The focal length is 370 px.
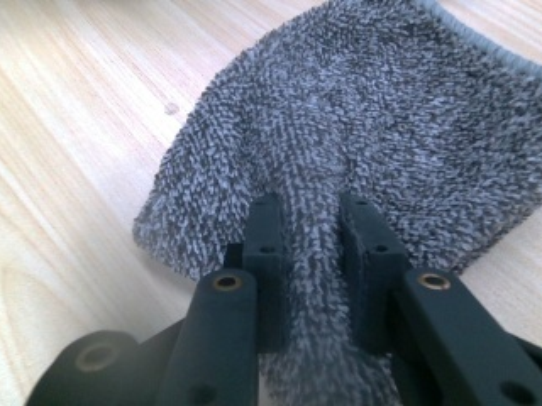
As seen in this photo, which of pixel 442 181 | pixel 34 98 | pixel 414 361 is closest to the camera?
pixel 414 361

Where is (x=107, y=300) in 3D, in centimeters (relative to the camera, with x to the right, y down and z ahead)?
(-5.4, 3.2, 12.1)

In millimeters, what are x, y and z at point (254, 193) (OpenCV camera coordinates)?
(-4, -3, 104)

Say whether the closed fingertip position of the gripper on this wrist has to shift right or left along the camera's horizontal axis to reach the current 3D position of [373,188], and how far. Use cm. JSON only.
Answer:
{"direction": "right", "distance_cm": 2.0}

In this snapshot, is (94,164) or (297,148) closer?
(297,148)

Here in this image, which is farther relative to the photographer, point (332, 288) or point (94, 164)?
point (94, 164)

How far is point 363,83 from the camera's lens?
140 millimetres

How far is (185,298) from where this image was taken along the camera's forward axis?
11.7 centimetres

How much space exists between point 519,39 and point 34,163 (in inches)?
8.47

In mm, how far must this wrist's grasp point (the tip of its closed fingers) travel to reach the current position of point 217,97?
56

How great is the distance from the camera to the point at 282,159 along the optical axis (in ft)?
0.36

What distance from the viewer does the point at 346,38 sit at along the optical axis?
0.508 ft

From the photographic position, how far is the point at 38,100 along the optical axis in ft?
0.52

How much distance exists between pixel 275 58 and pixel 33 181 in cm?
10.5

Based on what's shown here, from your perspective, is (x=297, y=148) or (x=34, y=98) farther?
(x=34, y=98)

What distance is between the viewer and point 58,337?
117 millimetres

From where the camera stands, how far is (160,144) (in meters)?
0.15

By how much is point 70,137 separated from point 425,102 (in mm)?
138

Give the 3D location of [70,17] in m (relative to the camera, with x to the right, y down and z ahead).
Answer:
(-0.097, -0.090, 0.178)

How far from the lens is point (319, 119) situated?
0.12 meters

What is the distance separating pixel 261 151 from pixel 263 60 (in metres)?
0.05

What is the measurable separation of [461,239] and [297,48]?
101 millimetres

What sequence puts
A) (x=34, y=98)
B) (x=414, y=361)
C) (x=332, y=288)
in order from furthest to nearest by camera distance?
(x=34, y=98), (x=332, y=288), (x=414, y=361)

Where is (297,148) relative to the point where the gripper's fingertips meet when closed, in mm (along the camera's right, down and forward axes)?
(-2, -23, 1)

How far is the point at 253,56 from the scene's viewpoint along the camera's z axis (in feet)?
0.48

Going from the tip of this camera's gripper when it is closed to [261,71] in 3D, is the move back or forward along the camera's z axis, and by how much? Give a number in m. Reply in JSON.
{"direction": "forward", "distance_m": 0.028}

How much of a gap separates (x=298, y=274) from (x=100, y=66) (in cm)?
13.7
